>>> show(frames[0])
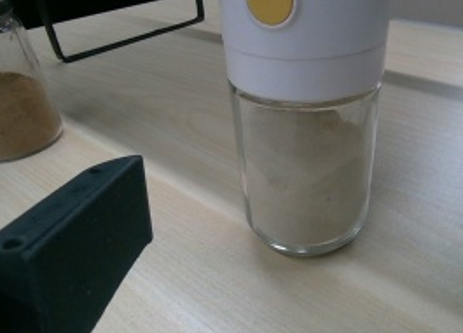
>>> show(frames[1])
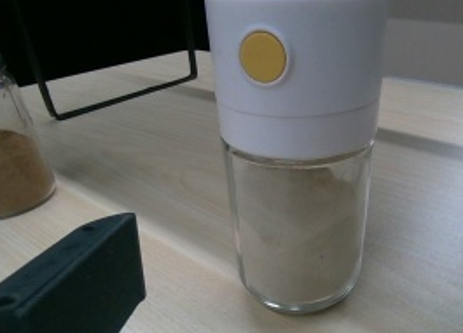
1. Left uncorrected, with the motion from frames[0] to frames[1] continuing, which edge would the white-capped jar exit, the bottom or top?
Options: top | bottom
bottom
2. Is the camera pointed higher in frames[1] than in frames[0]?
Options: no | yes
yes
